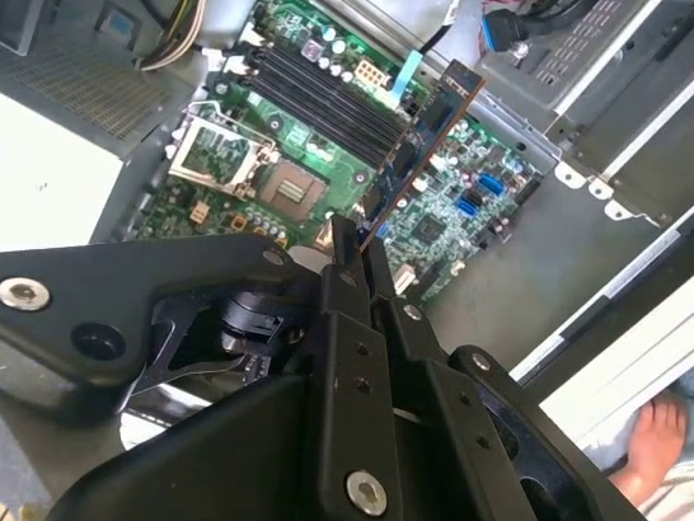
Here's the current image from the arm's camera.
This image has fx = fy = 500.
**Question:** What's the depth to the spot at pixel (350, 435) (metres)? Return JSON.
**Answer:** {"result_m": 0.070}

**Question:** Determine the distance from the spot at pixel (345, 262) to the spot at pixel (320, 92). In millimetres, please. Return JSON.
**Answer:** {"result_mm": 242}

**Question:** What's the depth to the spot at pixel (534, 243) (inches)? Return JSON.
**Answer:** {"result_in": 14.4}

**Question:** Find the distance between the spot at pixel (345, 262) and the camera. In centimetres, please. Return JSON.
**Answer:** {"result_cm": 13.5}

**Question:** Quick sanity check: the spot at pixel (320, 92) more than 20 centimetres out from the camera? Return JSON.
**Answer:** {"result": true}

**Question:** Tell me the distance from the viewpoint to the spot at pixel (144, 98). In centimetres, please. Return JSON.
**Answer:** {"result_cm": 29.3}

